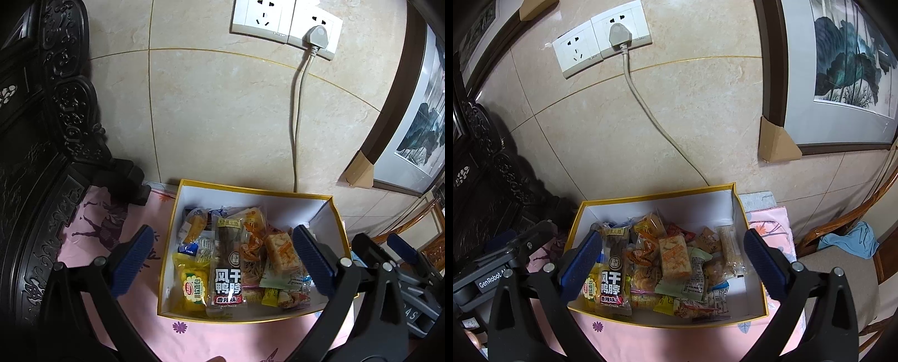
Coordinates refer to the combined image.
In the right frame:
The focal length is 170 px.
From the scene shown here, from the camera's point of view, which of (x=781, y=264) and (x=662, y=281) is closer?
(x=781, y=264)

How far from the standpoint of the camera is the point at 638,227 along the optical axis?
1.095ft

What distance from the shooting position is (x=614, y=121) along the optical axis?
298 mm

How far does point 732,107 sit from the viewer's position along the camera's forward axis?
273mm

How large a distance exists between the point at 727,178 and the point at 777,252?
0.330 metres

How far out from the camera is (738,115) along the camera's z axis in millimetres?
282

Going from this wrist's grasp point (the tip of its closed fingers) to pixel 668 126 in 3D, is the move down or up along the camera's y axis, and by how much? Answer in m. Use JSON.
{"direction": "up", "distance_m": 0.139}

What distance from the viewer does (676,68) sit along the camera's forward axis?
229 mm

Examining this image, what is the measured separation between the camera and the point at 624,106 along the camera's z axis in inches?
10.92

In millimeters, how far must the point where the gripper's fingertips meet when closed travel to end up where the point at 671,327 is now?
140

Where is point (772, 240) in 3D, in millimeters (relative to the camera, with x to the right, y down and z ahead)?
(216, 125, 311)

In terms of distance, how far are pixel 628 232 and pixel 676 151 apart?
188 mm

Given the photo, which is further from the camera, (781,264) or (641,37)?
(641,37)

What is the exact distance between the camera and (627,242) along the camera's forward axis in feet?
0.985

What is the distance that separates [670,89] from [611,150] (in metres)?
0.176

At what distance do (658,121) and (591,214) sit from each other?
10.00 inches

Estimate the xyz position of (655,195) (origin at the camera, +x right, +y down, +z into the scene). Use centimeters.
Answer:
(-3.4, 2.5, 31.7)

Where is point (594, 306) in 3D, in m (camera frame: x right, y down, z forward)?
(-0.141, 0.221, 0.223)

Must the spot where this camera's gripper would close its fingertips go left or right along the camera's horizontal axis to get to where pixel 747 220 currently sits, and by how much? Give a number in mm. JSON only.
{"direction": "right", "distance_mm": 109}

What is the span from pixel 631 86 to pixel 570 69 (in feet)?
0.407

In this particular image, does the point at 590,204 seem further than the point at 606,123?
Yes

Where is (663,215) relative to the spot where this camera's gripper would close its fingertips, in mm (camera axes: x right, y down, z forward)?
(-21, 33, 228)

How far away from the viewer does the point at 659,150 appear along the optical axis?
13.52 inches

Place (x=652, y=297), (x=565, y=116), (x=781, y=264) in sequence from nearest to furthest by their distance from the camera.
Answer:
(x=781, y=264) → (x=652, y=297) → (x=565, y=116)

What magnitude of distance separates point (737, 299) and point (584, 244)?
0.289 meters

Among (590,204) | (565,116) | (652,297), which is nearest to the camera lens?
(652,297)

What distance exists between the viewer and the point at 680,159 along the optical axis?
35.8cm
